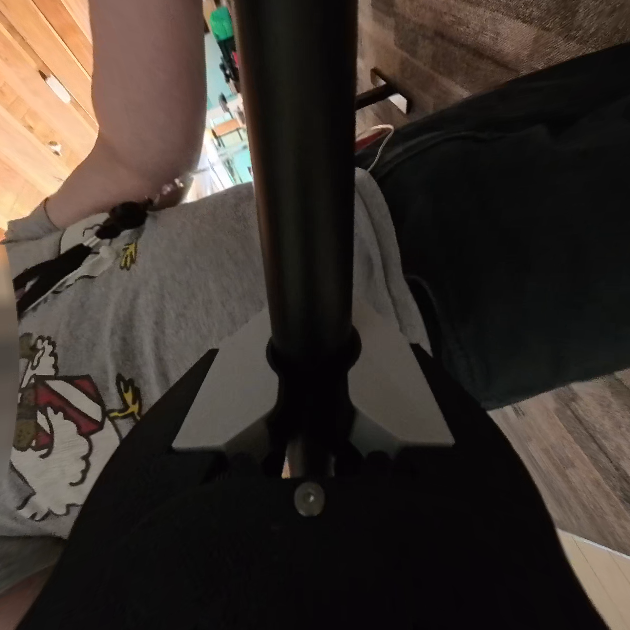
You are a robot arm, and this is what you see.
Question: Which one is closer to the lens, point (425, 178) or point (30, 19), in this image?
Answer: Point (425, 178), by the look of it.

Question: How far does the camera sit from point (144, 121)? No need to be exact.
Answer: 23 cm from the camera.

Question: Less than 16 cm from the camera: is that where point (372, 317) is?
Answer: Yep.

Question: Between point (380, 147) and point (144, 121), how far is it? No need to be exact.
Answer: Estimated: 22 cm.

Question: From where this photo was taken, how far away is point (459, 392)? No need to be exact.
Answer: About 8 cm from the camera.

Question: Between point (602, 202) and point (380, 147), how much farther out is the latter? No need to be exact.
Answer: About 9 cm further away.

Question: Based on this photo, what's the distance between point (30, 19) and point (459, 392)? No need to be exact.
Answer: Roughly 553 cm in a straight line.

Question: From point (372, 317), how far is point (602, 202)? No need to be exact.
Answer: Roughly 20 cm in a straight line.

